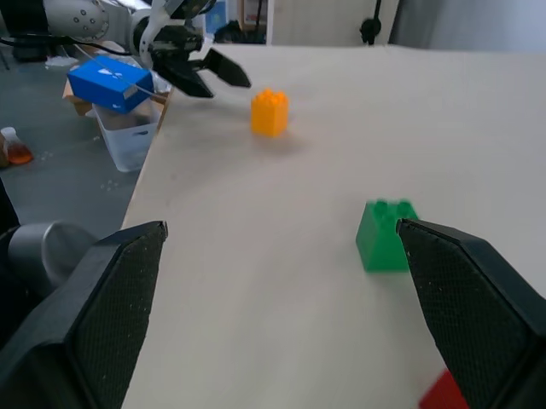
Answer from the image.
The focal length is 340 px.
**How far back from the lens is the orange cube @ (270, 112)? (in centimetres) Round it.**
35

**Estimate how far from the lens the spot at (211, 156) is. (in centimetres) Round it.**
33

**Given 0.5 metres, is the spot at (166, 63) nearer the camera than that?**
yes

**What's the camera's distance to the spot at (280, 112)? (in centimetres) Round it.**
35

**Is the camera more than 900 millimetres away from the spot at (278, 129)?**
no

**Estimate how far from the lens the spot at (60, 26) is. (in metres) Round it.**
0.36

